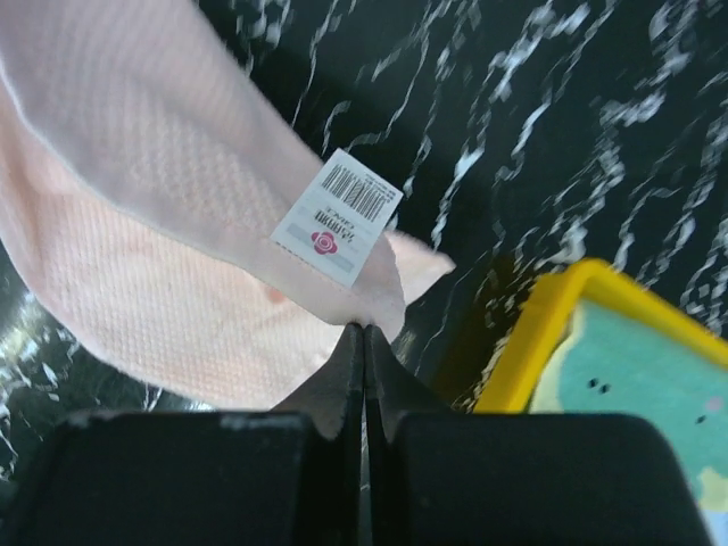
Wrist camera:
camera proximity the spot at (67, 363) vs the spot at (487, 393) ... The spot at (67, 363)
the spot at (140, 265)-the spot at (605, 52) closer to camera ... The spot at (140, 265)
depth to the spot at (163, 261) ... 11.6 inches
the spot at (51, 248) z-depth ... 10.9 inches
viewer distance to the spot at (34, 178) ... 10.1 inches
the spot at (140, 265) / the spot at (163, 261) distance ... 0.6 inches
